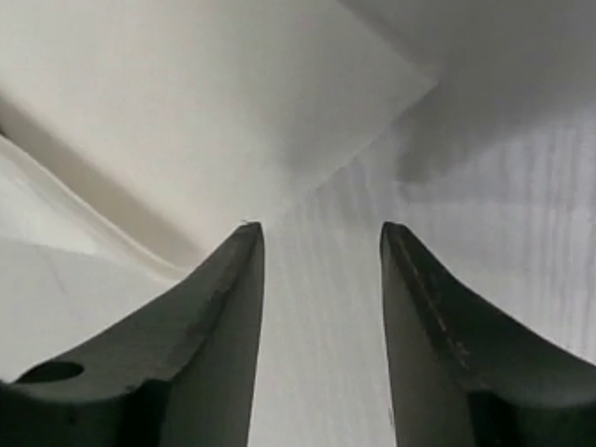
What's the as-the-crow-flies distance from point (x=284, y=82) to point (x=109, y=265) in meters? Round it. Tell me briefly.
Answer: Somewhere around 0.13 m.
Quick one: depth of point (x=45, y=98) in meters? Round it. Answer in a sentence.
Answer: The depth is 0.19 m.
depth from camera for point (x=284, y=82)
(in meters) Round it. Answer in a sentence.
Answer: That's 0.16 m.
How far away from the viewer does point (x=359, y=222) sit in meters? Round it. Tell me briefly.
Answer: About 0.18 m from the camera.
What distance separates point (x=290, y=70) from the camera in meters? Round it. Tell me briefly.
Answer: 0.15 m or so.
Kindly provide the distance between point (x=45, y=98) and point (x=141, y=227). (in meters) Round it. Answer in a sentence.
Answer: The distance is about 0.05 m.
